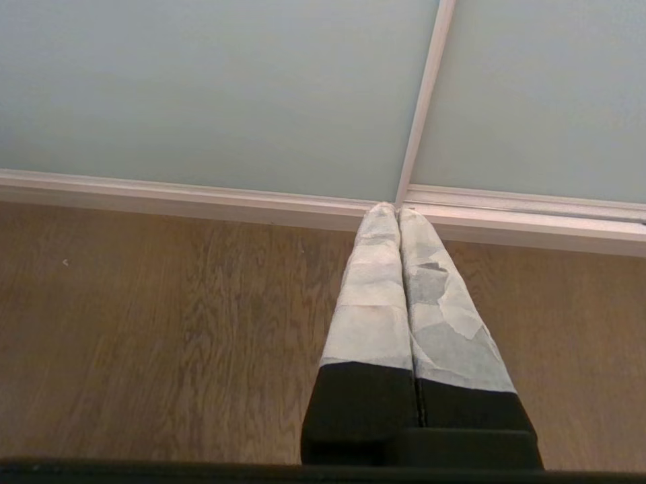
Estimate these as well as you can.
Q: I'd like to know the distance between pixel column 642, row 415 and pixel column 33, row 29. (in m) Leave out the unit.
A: 0.948
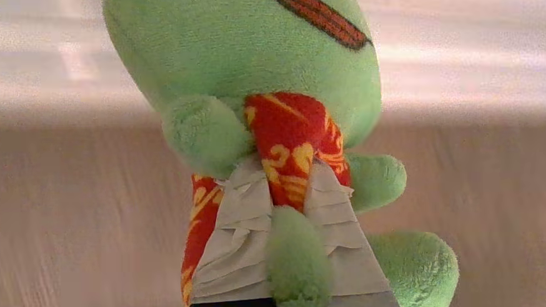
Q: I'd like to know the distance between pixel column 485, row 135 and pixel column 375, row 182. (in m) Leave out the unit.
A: 0.396
